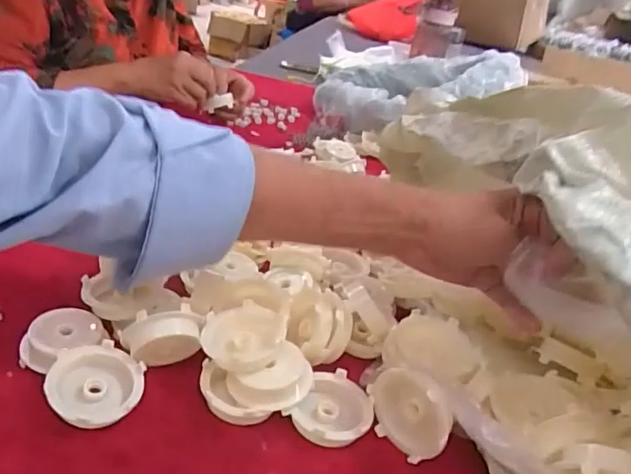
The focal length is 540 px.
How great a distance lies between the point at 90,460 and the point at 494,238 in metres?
0.288

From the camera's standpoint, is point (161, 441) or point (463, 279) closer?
point (161, 441)

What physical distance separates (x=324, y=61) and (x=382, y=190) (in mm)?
1120

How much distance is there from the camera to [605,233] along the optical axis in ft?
0.974

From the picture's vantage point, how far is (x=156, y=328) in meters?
0.353

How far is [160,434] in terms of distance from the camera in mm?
330

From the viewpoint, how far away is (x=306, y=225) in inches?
15.25

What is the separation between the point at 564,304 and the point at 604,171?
3.30 inches

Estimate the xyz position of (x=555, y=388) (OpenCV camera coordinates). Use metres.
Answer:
(0.168, 0.107, 0.394)

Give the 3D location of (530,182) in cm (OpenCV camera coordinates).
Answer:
(13.7, -3.5, 35.8)

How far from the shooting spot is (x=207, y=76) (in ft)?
2.491

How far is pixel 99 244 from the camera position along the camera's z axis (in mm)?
333

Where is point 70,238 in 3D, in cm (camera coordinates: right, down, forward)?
(-15.3, 0.1, 32.6)

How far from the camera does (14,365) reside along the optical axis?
355 millimetres

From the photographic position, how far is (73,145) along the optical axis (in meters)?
0.305

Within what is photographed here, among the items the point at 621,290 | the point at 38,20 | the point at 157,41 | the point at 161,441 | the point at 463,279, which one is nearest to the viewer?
the point at 621,290

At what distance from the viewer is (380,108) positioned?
89.6 centimetres

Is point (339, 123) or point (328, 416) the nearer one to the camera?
point (328, 416)

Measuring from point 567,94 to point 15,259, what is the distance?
1.463 feet

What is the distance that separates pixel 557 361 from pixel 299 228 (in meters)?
0.237

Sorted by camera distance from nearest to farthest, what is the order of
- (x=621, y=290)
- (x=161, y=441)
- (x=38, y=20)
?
(x=621, y=290) → (x=161, y=441) → (x=38, y=20)

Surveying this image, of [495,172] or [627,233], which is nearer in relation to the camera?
[627,233]

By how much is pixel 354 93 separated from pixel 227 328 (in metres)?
0.660
